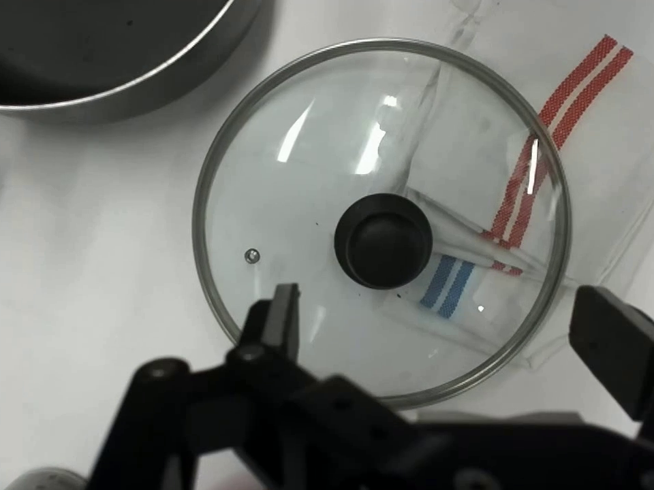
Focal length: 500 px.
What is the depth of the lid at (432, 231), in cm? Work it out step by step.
Real size ~ 25.1 cm
Endpoints: (214, 141), (558, 284)
Size in the image = sqrt((558 - 214)**2 + (284 - 141)**2) = 373 px
Depth = focal length * real size / size in the image = 500 * 25.1 / 373 = 33.6 cm
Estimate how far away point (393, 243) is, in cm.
29.9
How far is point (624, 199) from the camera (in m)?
0.33
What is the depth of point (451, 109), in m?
0.31
